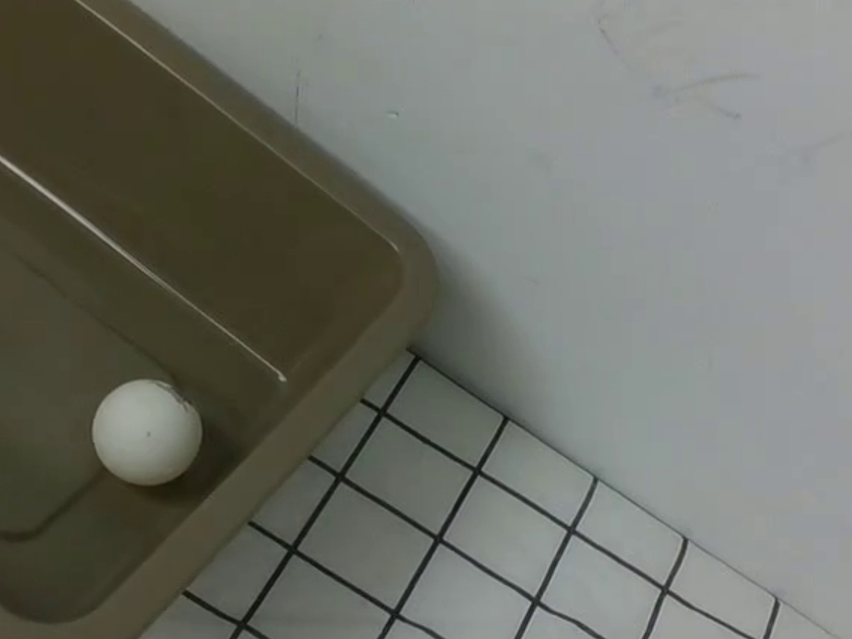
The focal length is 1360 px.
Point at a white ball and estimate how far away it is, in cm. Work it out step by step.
Position in the image: (143, 419)
Opposite edges: (108, 395), (183, 470)
Size in the image = sqrt((183 - 108)^2 + (470 - 395)^2) = 106 px
True size ≈ 3.9 cm
Distance = focal length * true size / size in the image = 1360 * 3.9 / 106 = 50.0 cm
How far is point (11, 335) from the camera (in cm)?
53.9
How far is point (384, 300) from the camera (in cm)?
50.4
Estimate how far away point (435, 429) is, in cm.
58.3
